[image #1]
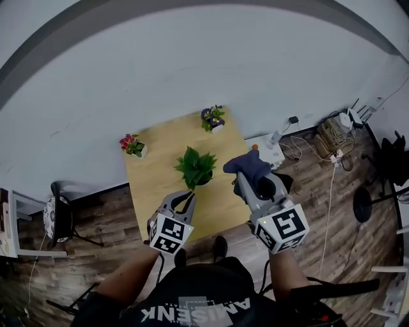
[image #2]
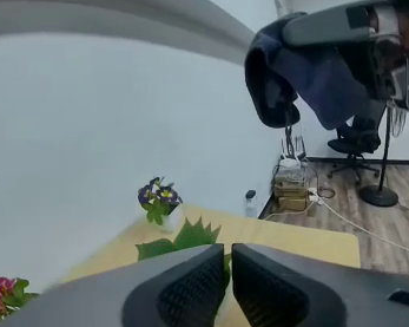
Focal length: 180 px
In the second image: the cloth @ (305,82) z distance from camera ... 13.2 centimetres
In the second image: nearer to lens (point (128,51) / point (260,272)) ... Point (260,272)
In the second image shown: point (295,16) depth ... 13.2 centimetres
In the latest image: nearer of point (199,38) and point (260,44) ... Point (260,44)
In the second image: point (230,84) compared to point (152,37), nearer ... Point (152,37)
